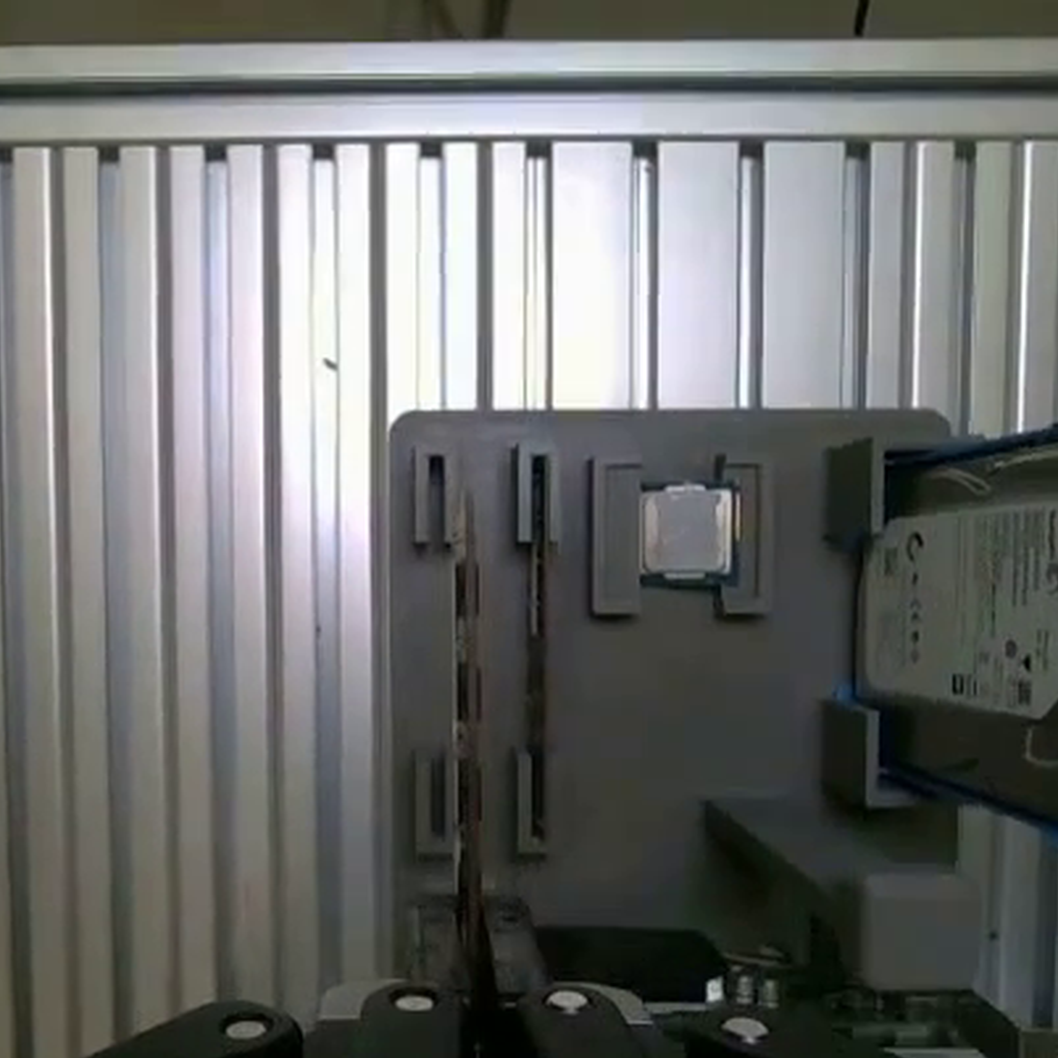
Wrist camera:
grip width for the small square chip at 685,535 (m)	0.032
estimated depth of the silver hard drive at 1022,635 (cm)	28.3
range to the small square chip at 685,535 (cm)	37.4
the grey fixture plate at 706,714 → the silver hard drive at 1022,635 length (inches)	4.7
